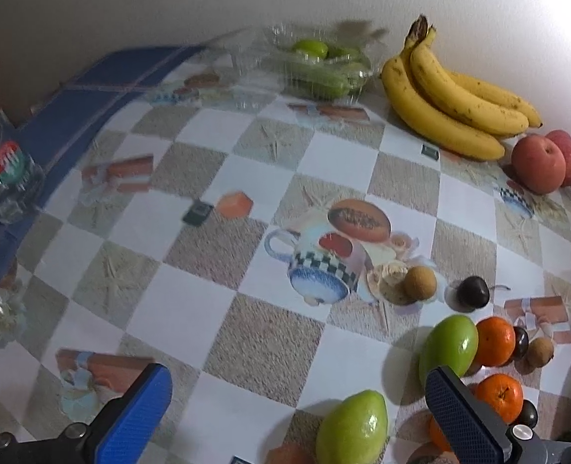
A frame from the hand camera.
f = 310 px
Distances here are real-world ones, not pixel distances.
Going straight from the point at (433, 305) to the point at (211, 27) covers 53 centimeters.
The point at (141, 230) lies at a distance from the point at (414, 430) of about 26 centimeters.
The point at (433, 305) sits 21 centimeters from the camera.
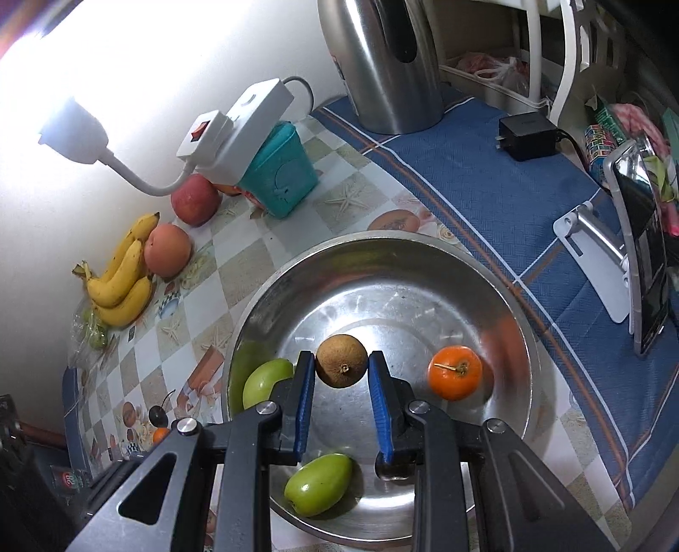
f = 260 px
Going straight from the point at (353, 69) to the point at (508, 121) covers 19 centimeters.
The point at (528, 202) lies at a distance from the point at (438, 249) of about 13 centimeters.
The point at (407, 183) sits 24 centimeters from the camera.
